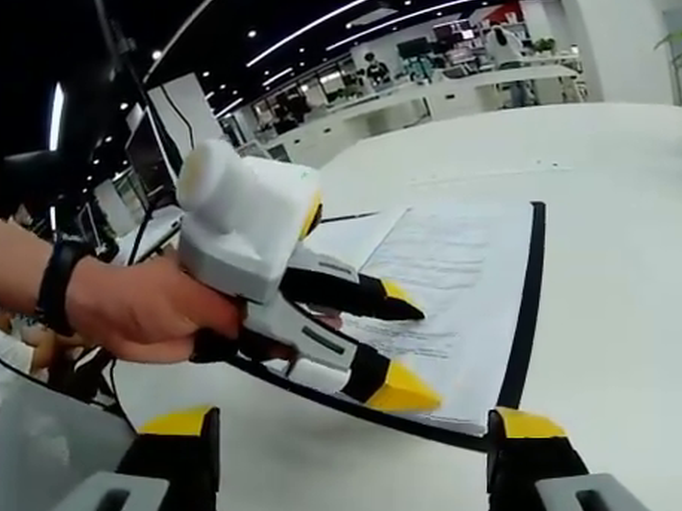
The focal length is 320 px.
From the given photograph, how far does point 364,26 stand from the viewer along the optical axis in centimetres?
485.8

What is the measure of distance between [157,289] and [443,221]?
0.335 m

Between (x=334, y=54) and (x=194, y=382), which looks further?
(x=334, y=54)

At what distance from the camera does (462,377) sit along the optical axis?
0.190 metres

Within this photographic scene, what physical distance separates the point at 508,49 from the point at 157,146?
457.4cm

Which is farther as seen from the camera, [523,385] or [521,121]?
[521,121]

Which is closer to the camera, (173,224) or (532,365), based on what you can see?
(532,365)

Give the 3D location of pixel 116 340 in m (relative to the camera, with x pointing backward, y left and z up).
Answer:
(-0.160, 0.145, -0.052)

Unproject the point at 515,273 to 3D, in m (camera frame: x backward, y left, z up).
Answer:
(-0.258, -0.161, -0.014)

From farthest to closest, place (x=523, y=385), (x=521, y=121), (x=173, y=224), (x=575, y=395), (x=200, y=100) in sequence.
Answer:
1. (x=200, y=100)
2. (x=521, y=121)
3. (x=173, y=224)
4. (x=523, y=385)
5. (x=575, y=395)

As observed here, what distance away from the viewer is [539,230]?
0.302m

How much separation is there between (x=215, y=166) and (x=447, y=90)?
95.26 inches

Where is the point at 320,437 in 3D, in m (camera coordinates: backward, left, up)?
(-0.209, 0.016, -0.136)

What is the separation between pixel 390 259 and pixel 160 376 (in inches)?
13.89

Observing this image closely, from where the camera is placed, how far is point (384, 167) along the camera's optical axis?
2.434ft

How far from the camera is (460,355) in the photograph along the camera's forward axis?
0.208 m

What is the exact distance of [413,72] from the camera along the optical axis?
4.894 metres

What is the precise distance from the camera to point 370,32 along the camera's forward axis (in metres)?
4.921

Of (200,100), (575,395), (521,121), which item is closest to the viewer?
(575,395)

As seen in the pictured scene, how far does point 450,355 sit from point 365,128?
3.005 meters

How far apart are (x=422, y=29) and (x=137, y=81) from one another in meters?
6.174

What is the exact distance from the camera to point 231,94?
5000mm

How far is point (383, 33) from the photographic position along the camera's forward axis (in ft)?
16.235
